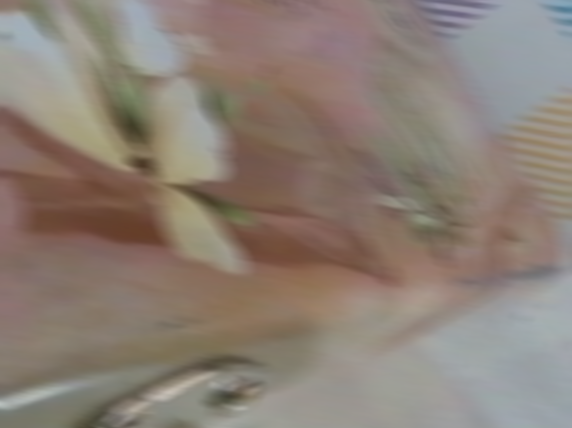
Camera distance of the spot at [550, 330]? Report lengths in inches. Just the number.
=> 16.4
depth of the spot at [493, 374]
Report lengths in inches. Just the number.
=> 12.6
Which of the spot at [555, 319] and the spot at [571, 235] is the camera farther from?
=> spot at [571, 235]
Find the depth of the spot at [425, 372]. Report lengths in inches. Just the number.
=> 10.7
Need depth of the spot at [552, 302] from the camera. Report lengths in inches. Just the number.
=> 17.7
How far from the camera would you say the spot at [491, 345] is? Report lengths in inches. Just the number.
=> 13.2
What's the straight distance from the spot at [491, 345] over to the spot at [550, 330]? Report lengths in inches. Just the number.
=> 3.8
